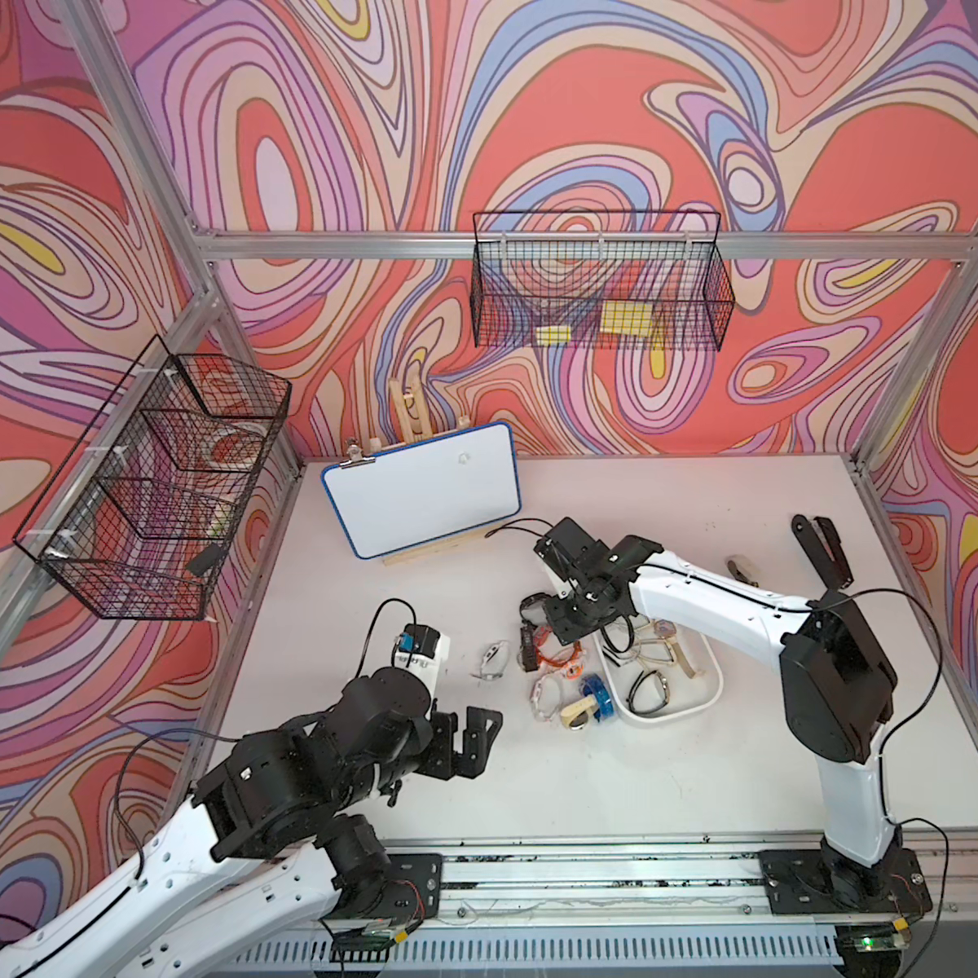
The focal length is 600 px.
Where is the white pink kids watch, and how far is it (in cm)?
(544, 695), 90.5 cm
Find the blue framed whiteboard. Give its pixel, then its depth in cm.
(420, 492), 91.2 cm
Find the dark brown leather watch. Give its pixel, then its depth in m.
(528, 648), 0.906 m
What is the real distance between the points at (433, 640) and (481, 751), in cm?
12.2
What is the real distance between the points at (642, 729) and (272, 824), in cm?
55.9
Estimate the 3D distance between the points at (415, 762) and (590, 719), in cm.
36.8
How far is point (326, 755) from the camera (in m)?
0.492
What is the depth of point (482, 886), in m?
0.767
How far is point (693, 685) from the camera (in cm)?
91.7
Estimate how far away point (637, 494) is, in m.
1.257
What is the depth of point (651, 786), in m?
0.828
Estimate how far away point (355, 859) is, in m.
0.652
